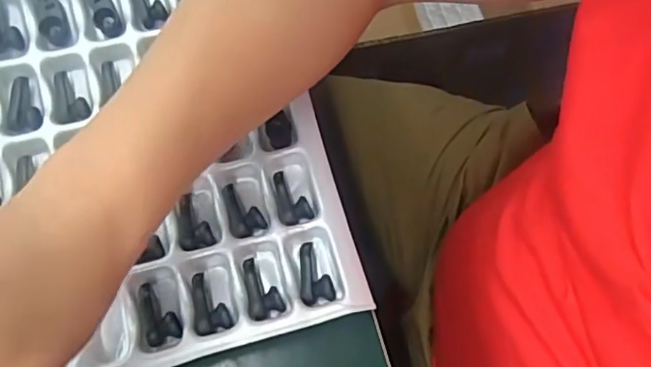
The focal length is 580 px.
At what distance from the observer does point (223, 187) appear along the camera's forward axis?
359 mm

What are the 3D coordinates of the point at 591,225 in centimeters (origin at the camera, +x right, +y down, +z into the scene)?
(12.9, 2.0, 28.2)

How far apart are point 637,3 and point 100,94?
0.310 metres

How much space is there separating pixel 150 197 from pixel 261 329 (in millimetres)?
102

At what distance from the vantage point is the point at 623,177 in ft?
0.864

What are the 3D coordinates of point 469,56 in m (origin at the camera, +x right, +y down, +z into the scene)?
(0.158, -0.139, 0.637)

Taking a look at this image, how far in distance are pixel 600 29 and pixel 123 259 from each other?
0.239 meters

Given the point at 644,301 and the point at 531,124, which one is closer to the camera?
the point at 644,301

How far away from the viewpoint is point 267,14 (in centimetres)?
29.8

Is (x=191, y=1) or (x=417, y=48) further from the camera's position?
(x=417, y=48)

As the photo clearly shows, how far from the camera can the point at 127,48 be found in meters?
0.380

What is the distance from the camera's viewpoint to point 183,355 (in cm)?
31.0

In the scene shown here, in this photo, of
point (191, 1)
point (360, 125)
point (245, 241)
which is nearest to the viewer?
point (191, 1)

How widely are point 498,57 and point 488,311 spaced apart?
346 mm

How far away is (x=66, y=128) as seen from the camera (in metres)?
0.364

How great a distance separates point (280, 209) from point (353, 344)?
3.51 inches

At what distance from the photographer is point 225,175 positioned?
1.189 ft

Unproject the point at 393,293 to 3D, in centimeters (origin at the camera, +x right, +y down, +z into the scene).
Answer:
(7.5, 12.2, 64.4)

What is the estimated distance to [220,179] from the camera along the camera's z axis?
1.183 ft

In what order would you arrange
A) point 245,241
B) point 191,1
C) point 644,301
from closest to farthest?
point 644,301, point 191,1, point 245,241

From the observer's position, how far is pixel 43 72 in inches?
14.70

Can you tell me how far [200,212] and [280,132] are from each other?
7.1 cm

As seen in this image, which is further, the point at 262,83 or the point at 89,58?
the point at 89,58
